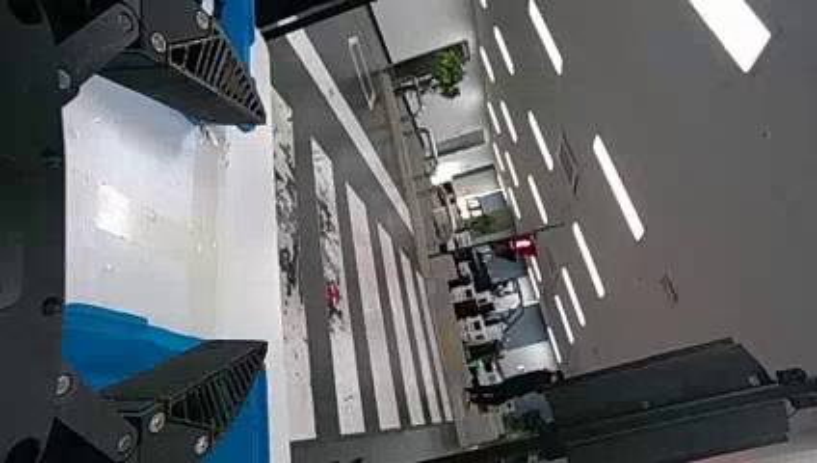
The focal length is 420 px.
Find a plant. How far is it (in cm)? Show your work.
Position in the image: (449, 70)
Edges: (448, 51), (448, 97)
Size in the image = 97 - 51 = 46 px
Real size ≈ 96.8 cm
Distance from the camera = focal length · real size / size in the image = 420 · 96.8 / 46 = 883.8 cm
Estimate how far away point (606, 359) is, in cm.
722.0
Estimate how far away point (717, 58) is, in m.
2.472
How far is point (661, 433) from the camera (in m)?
1.405
